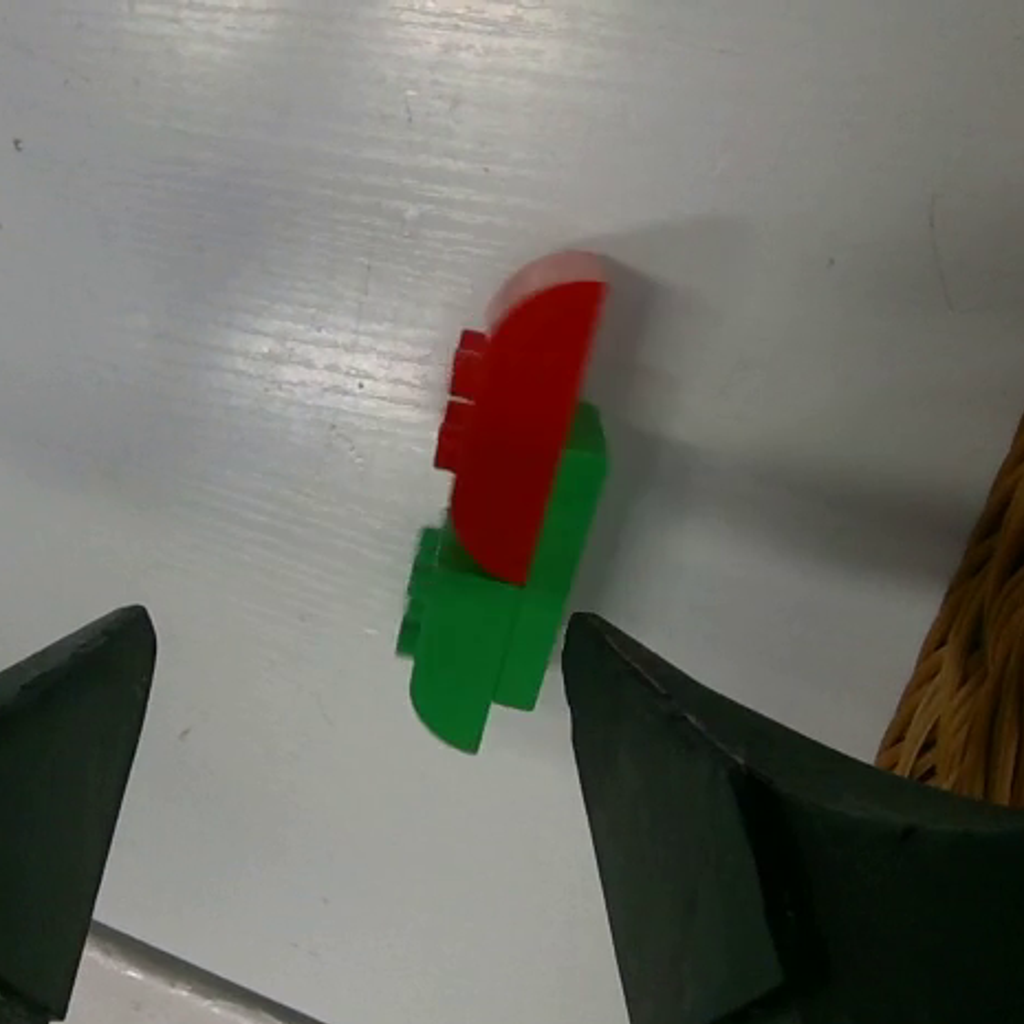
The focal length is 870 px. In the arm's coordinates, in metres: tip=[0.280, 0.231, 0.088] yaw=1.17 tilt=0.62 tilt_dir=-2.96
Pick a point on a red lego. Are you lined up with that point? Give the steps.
Red lego: pixel (516, 375)
Spot straight below the gripper: (421, 558)
Gap right in the picture ≈ 0.018 m
Gap up in the picture ≈ 0.040 m
Picture right, in the arm's axes = (cos(yaw), sin(yaw)) = (cos(1.17), sin(1.17)) = (0.390, 0.921)
Picture up, in the arm's axes = (-sin(yaw), cos(yaw)) = (-0.921, 0.390)
Move = gap right * picture right + gap up * picture up = 0.018 * (0.390, 0.921) + 0.040 * (-0.921, 0.390) = (-0.030, 0.032) m
New position = tip + move = (0.280, 0.231) + (-0.030, 0.032) = (0.250, 0.263) m
Distance to move = sqrt((-0.030)^2 + 0.032^2) = 0.044 m
Lined up (within 0.02 m)? 0.044 >= 0.02, so no
